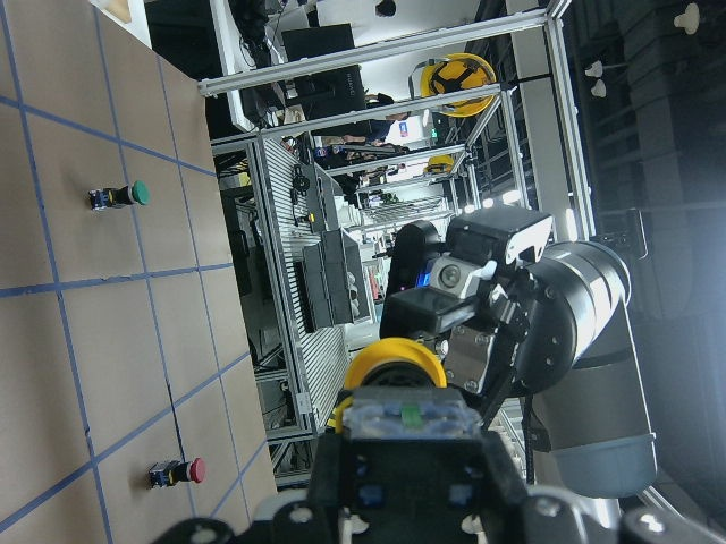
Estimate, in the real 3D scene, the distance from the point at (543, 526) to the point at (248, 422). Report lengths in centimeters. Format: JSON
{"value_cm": 130.7}
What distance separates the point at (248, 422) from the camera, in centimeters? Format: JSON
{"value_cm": 132.5}
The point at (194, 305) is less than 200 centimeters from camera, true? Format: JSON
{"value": true}
